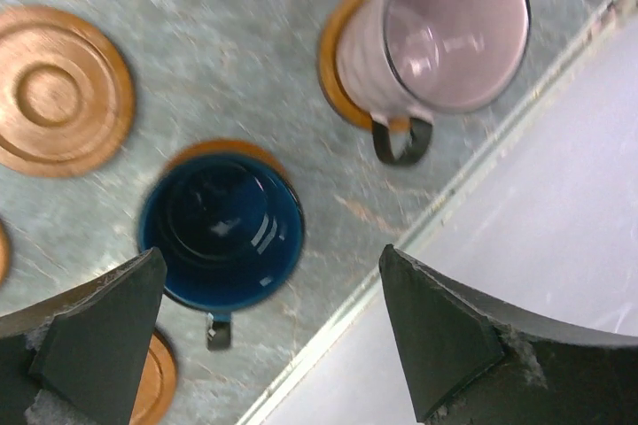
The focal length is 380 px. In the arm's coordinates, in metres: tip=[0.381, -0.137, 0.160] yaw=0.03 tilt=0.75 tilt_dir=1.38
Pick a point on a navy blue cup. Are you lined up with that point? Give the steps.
Navy blue cup: at (221, 221)
Where the gripper would land if it went straight down: (235, 206)
Error right in the picture ≈ -0.009 m
Error up in the picture ≈ -0.012 m
Picture right, in the arm's axes = (cos(yaw), sin(yaw)) = (cos(0.03), sin(0.03)) = (1.000, 0.030)
Picture up, in the arm's axes = (-sin(yaw), cos(yaw)) = (-0.030, 1.000)
Move = error right × picture right + error up × picture up = -0.009 × (1.000, 0.030) + (-0.012) × (-0.030, 1.000) = (-0.009, -0.012) m
Target = tip + move = (0.381, -0.137) + (-0.009, -0.012) = (0.372, -0.149) m
Distance to move = √((-0.009)² + (-0.012)²) = 0.015 m
Lined up (within 0.02 m)? 0.015 < 0.02, so yes
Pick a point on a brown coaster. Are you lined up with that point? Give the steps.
Brown coaster: at (44, 92)
Where the gripper would land if it went straight down: (235, 206)
Error right in the picture ≈ -0.125 m
Error up in the picture ≈ 0.079 m
Picture right, in the arm's axes = (cos(yaw), sin(yaw)) = (cos(0.03), sin(0.03)) = (1.000, 0.030)
Picture up, in the arm's axes = (-sin(yaw), cos(yaw)) = (-0.030, 1.000)
Move = error right × picture right + error up × picture up = -0.125 × (1.000, 0.030) + 0.079 × (-0.030, 1.000) = (-0.127, 0.075) m
Target = tip + move = (0.381, -0.137) + (-0.127, 0.075) = (0.254, -0.062) m
Distance to move = √((-0.127)² + 0.075²) = 0.147 m
Lined up (within 0.02 m)? 0.147 ≥ 0.02, so no
